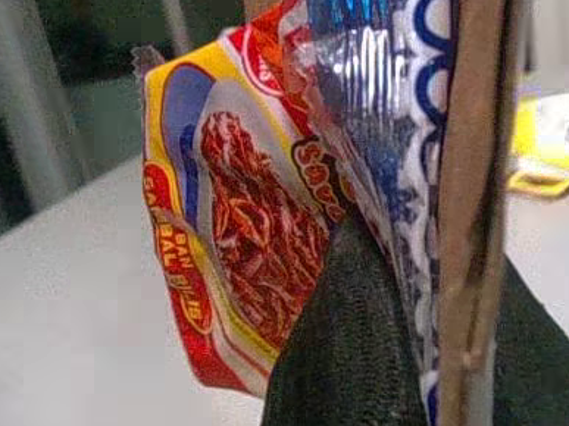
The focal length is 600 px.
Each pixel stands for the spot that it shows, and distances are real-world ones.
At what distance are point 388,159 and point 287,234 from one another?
67 millimetres

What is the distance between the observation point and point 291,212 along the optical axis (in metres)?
0.124

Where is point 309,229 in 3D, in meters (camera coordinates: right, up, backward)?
(0.005, -0.003, -0.123)

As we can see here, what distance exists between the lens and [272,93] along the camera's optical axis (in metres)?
0.113

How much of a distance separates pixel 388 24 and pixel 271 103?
51mm

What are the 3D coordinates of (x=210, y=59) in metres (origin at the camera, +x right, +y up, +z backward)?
(-0.015, 0.031, -0.121)

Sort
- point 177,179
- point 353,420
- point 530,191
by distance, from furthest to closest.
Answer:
point 530,191, point 177,179, point 353,420

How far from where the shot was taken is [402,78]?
62mm

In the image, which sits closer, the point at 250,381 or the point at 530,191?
the point at 250,381

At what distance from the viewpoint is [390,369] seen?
0.060 meters

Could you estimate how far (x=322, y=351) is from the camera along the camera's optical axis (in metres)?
0.065

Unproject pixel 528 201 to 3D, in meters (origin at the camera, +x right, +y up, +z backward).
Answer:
(0.167, 0.007, -0.394)

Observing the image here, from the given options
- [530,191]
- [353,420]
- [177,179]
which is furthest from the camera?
[530,191]

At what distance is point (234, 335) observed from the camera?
0.519 feet

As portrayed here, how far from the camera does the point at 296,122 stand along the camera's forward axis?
11.2 cm

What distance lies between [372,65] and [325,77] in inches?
0.41

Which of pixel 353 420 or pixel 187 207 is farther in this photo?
pixel 187 207

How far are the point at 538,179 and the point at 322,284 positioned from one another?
36.5 centimetres

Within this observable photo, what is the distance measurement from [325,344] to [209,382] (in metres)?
0.118

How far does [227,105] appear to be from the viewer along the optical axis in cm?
12.2

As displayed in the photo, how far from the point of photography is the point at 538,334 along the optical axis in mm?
64
